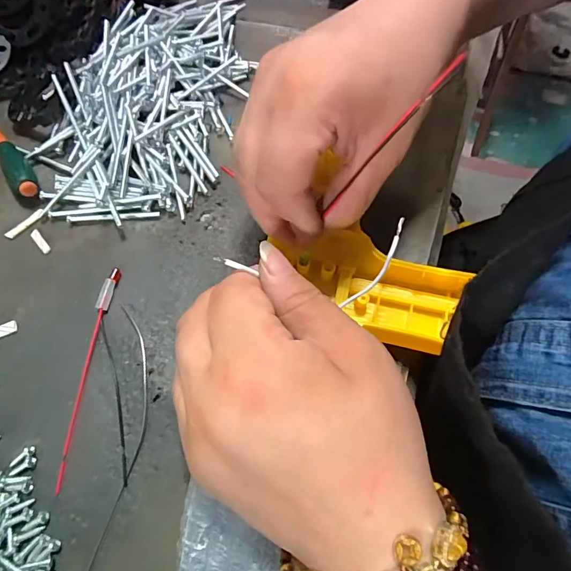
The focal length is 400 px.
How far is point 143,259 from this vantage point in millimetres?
244

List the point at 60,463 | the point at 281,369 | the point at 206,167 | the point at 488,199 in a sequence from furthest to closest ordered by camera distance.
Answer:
the point at 488,199 > the point at 206,167 > the point at 60,463 > the point at 281,369

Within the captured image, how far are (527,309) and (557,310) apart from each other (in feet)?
0.043

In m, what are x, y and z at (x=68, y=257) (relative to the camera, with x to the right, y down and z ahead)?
(-0.141, -0.018, 0.247)

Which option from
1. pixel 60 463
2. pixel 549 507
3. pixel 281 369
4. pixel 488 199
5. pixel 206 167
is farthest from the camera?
pixel 488 199

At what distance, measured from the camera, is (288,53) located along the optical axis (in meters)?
0.161

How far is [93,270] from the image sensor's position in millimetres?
242

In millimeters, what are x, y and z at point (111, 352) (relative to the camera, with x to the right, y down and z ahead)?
(-101, 39, 219)

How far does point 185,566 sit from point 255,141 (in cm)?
18.3

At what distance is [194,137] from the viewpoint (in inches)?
10.99

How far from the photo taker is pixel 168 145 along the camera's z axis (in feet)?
0.904

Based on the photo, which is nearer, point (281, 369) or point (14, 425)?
point (281, 369)

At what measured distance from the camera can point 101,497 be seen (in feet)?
0.612

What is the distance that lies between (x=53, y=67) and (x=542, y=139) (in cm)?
155.9

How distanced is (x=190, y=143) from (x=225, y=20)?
0.472 feet

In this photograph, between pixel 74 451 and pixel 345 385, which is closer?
pixel 345 385

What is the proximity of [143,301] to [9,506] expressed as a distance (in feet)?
0.400

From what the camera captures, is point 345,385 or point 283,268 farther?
point 283,268

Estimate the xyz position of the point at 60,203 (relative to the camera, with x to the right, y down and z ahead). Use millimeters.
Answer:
(-156, -56, 264)

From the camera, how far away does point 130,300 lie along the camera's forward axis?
232 mm

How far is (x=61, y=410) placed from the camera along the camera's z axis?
204 millimetres

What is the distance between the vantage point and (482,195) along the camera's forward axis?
1289 mm

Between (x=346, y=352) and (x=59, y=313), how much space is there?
184 millimetres
